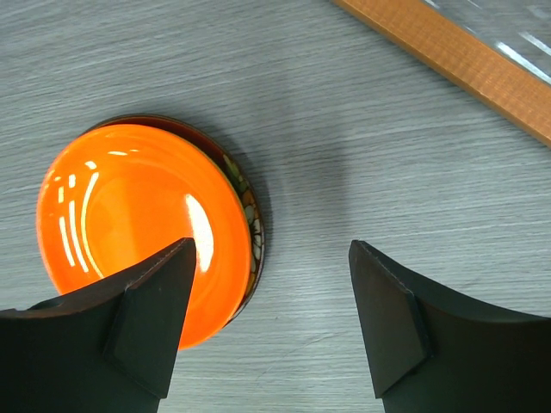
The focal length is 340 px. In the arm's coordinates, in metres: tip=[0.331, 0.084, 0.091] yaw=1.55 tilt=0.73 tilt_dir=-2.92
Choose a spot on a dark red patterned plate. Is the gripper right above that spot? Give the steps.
Dark red patterned plate: at (254, 229)
Where the gripper would land: (295, 214)
Offset right in the picture ≈ -0.022 m
Offset up in the picture ≈ -0.006 m
Picture right, in the arm's axes = (cos(yaw), sin(yaw)) = (cos(1.55), sin(1.55)) = (0.021, 1.000)
Picture up, in the arm's axes = (-sin(yaw), cos(yaw)) = (-1.000, 0.021)
Move = offset right · picture right + offset up · picture up = -0.022 · (0.021, 1.000) + (-0.006) · (-1.000, 0.021) = (0.006, -0.022) m
New position = tip + move = (0.331, 0.084) + (0.006, -0.022) = (0.337, 0.062) m
Distance to move = √(0.006² + (-0.022)²) = 0.023 m
Lined up (within 0.02 m)? 0.023 ≥ 0.02, so no
